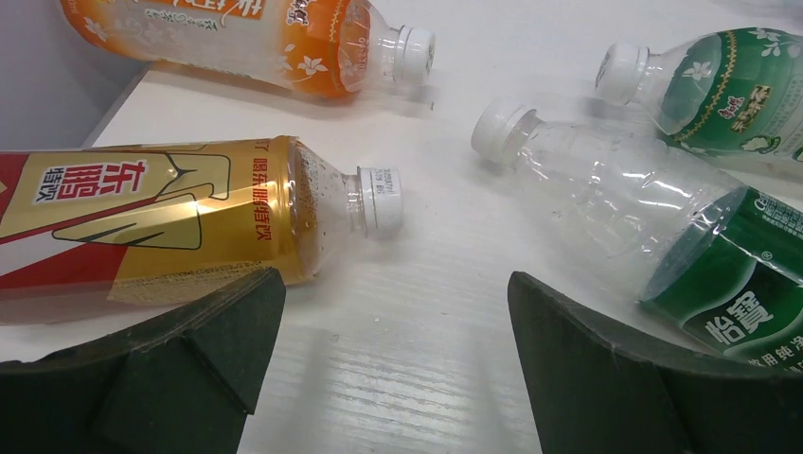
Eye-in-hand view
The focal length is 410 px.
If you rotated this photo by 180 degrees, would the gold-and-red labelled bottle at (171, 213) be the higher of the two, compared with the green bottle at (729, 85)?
yes
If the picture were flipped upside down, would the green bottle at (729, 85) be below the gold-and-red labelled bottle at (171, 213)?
yes
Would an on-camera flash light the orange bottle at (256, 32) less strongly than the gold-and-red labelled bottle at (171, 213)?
yes
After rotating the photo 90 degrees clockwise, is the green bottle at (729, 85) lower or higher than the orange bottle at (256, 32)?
lower
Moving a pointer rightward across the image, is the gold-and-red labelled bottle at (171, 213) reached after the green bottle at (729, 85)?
no
